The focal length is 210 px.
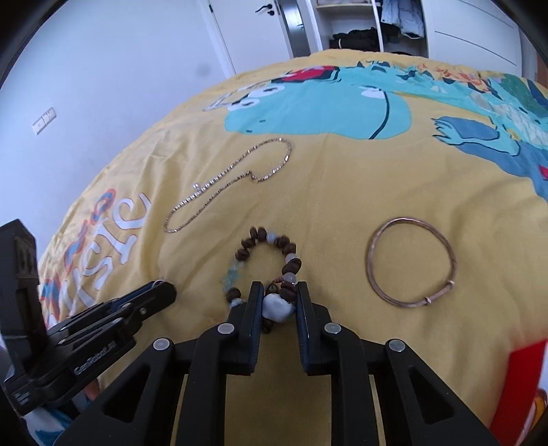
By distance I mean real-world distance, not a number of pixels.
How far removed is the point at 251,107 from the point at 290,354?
0.397 metres

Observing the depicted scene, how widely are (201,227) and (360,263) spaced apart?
141 mm

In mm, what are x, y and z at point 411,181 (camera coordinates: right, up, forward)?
(116, 46, 155)

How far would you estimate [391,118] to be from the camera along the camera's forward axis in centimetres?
22.3

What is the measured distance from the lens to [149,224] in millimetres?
213

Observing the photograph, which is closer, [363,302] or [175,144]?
[363,302]

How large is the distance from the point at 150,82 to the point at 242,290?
1842mm

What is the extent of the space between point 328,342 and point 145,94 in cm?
184.8

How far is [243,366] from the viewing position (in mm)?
61

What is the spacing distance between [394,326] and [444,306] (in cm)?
3.7

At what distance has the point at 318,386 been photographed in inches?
3.64

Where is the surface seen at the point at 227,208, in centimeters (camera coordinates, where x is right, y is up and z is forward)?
(-4.7, 2.4, 19.1)

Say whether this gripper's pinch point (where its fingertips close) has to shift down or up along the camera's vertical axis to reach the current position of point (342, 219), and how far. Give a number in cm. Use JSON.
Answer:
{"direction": "up", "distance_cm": 4.7}

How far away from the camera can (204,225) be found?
18.8cm

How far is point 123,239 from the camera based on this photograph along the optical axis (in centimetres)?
21.0

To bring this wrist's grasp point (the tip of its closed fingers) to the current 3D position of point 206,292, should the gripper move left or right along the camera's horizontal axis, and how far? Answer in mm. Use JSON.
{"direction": "left", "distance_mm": 54}

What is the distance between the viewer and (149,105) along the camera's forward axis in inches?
46.83

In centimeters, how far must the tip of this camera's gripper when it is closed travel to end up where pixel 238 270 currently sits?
3.7

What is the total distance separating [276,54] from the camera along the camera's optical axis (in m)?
1.216

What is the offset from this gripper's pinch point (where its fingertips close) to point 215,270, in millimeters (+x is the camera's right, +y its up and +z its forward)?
(-50, 9, 26)

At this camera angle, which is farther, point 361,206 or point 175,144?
point 175,144

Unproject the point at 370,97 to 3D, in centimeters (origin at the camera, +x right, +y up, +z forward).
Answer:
(15.3, 22.7, 27.6)

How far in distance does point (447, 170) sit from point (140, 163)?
0.493 metres

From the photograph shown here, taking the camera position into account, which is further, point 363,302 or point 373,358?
point 363,302

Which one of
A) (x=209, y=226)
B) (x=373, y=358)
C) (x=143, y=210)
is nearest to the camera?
(x=373, y=358)

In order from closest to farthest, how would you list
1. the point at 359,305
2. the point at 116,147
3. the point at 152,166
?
the point at 359,305 < the point at 152,166 < the point at 116,147

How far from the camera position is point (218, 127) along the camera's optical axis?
32.4 cm
